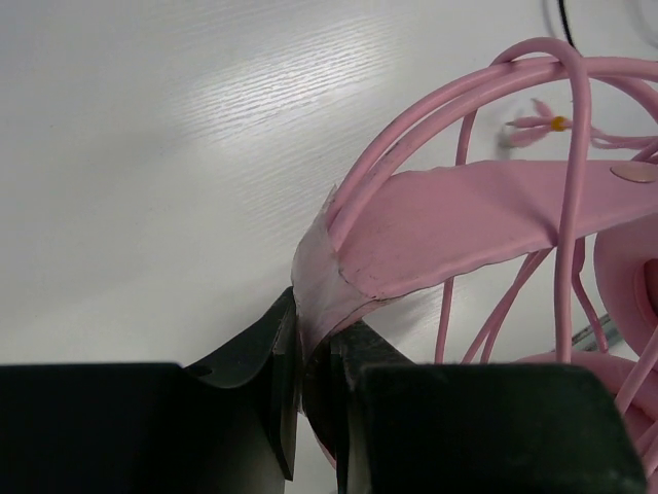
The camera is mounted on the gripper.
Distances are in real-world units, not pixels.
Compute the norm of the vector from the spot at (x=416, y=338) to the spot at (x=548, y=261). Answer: 0.146 m
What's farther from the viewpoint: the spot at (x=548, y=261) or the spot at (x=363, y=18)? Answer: The spot at (x=548, y=261), by depth.
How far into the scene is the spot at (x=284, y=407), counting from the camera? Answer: The spot at (x=284, y=407) sits about 0.091 m away.
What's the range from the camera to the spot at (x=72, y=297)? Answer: Depth: 0.257 m.
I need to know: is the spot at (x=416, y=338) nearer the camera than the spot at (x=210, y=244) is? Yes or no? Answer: No
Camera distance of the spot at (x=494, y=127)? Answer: Around 0.341 m.
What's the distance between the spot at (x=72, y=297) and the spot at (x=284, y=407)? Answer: I get 0.228 m.
